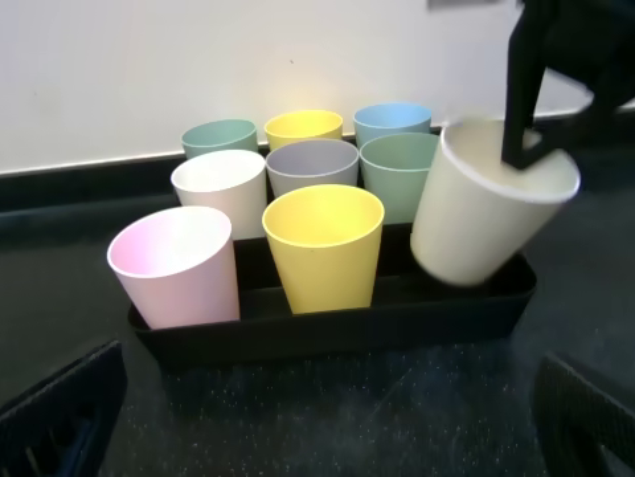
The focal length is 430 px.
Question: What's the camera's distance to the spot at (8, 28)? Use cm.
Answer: It's 48.5 cm away.

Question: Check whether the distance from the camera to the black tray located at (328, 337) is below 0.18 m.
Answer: no

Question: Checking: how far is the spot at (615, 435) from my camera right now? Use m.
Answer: It's about 0.064 m away.

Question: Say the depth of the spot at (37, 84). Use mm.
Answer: Around 517 mm.

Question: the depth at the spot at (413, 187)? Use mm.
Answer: Somewhere near 361 mm.

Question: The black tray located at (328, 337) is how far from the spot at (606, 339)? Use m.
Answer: Roughly 0.186 m in a straight line.

